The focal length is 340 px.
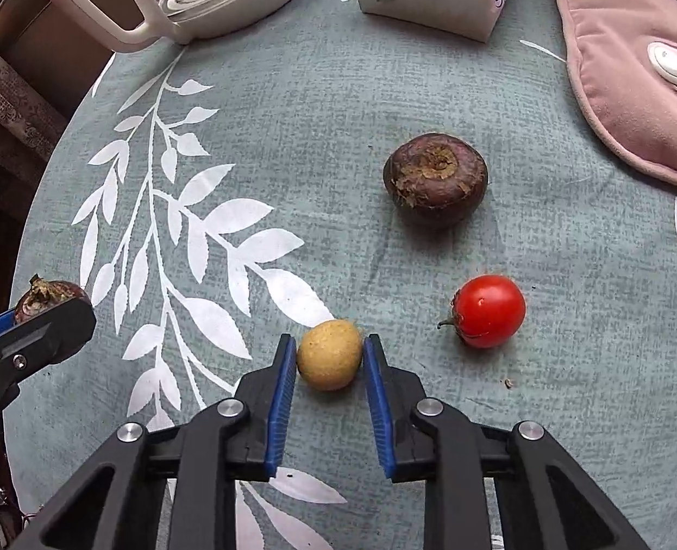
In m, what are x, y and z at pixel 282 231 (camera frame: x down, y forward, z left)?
(-0.020, 0.153, 0.026)

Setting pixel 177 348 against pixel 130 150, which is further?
pixel 130 150

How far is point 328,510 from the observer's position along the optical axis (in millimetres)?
123

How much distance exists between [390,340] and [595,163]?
0.435ft

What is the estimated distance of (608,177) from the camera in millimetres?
118

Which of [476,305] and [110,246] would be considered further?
[110,246]

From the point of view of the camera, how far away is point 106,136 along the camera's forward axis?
201mm

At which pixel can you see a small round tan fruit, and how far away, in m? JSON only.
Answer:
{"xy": [329, 354], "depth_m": 0.119}

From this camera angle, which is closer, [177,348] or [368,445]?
[368,445]

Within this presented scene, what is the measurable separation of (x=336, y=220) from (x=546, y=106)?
0.418 feet

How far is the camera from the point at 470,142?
5.48 inches

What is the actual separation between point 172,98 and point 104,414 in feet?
0.722

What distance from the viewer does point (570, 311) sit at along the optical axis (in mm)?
117

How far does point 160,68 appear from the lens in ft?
0.706

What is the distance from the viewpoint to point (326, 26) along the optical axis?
181 millimetres

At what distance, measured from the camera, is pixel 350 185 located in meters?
0.151

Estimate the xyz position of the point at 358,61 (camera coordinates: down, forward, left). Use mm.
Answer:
(-123, 165, -12)

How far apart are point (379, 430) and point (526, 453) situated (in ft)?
0.130

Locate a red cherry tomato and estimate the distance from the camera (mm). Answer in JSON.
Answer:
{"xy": [489, 311], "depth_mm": 108}
